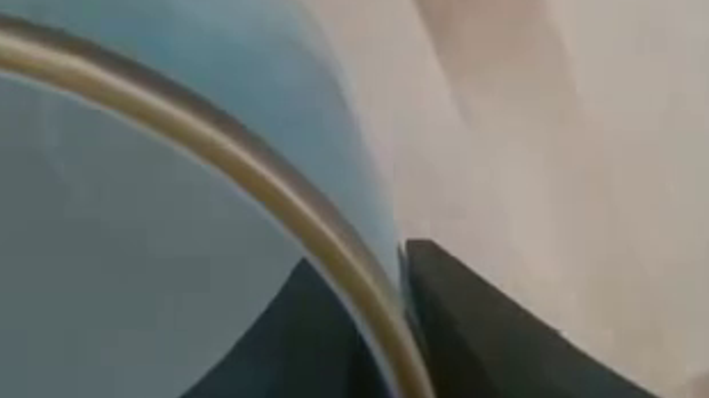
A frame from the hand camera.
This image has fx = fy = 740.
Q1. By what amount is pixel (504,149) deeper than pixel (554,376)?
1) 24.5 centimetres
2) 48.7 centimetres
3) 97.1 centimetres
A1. 1) 24.5 centimetres

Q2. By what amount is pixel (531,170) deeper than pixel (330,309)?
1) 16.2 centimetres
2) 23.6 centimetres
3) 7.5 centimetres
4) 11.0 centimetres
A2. 2) 23.6 centimetres

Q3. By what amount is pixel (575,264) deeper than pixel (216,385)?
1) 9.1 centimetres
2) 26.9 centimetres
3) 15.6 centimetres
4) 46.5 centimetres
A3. 2) 26.9 centimetres

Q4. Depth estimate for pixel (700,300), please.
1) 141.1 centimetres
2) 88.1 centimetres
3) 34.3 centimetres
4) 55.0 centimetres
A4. 3) 34.3 centimetres

